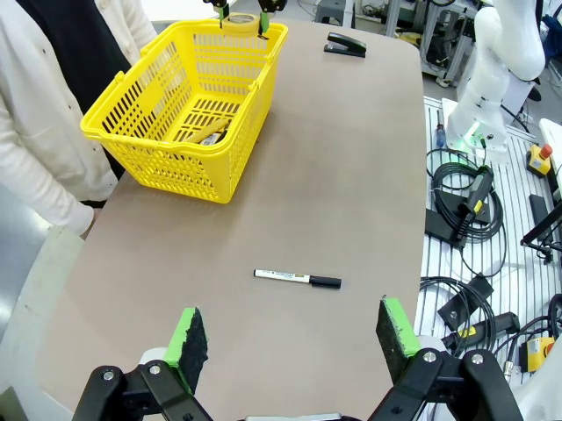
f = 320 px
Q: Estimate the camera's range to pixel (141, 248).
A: 52 centimeters
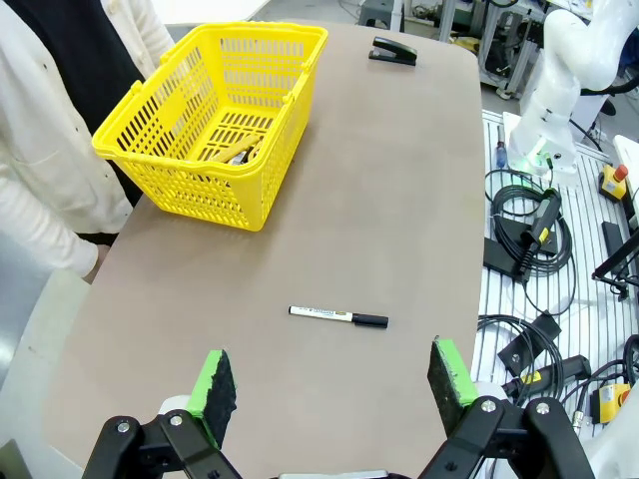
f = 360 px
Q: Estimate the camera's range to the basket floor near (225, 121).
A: 69 centimeters
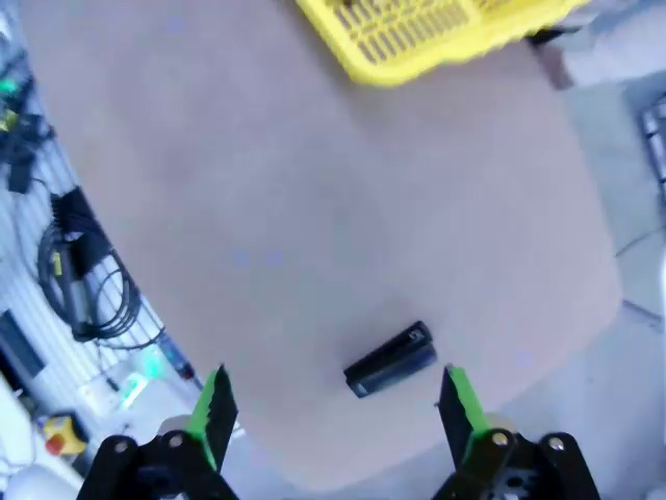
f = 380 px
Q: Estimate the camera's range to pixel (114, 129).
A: 40 centimeters
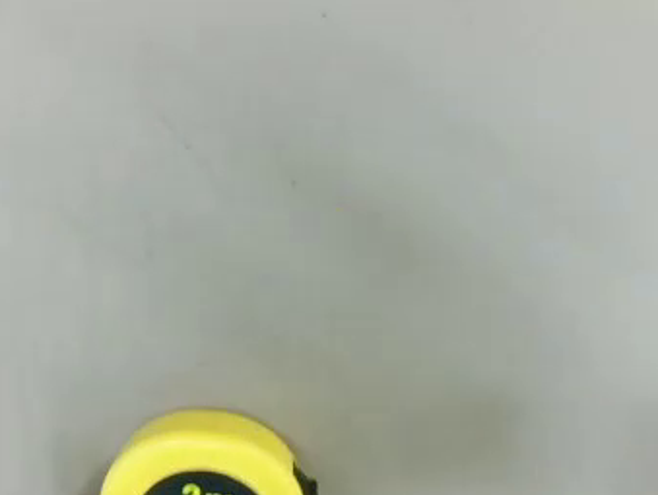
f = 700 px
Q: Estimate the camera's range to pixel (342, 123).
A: 19 centimeters
